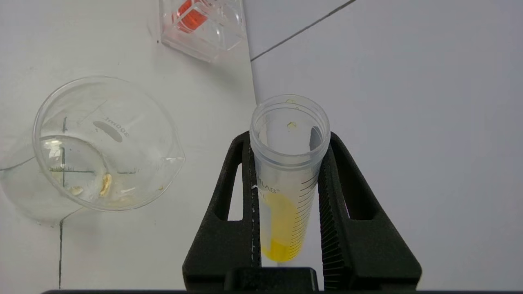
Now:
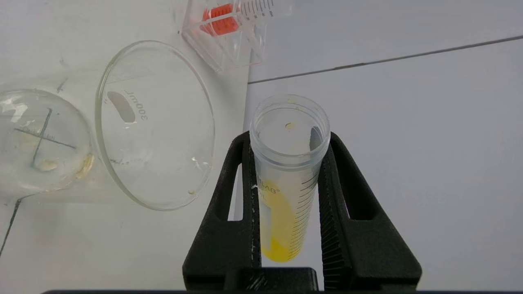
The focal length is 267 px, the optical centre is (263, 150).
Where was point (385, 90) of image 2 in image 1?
[385, 18]
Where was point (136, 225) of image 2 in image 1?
[167, 219]
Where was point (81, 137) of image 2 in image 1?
[94, 162]
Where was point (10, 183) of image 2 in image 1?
[51, 210]
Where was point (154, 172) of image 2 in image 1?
[171, 171]
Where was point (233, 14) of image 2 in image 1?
[193, 6]
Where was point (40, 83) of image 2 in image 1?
[49, 131]
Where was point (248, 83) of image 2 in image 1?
[251, 60]
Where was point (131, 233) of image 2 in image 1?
[164, 226]
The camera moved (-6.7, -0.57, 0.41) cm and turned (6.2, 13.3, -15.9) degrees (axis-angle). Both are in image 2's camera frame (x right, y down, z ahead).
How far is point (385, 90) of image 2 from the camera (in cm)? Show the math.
Same point in image 1: (385, 18)
Lens distortion: small
Without the rotation = (385, 18) rotated by (-6.2, -13.3, 15.9) degrees = (337, 86)
Parallax in x = 337 - 385 = -48 px
Pixels from centre = 337 - 263 = 74 px
Depth = (focal length * move right - pixels from centre * move ahead) / parallax = (267 * (-6.7) - 74 * 0.41) / (-48) = (-1788.9 - 30.34) / (-48) = -1819.24 / (-48) = 37.9 cm
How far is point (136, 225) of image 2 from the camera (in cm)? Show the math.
Same point in image 1: (167, 219)
Lens distortion: small
Without the rotation = (167, 219) rotated by (-6.2, -13.3, 15.9) degrees = (62, 218)
Parallax in x = 62 - 136 = -74 px
Pixels from centre = 62 - 263 = -201 px
Depth = (focal length * move right - pixels from centre * move ahead) / parallax = (267 * (-6.7) - (-201) * 0.41) / (-74) = (-1788.9 - (-82.41)) / (-74) = -1706.49 / (-74) = 23.1 cm
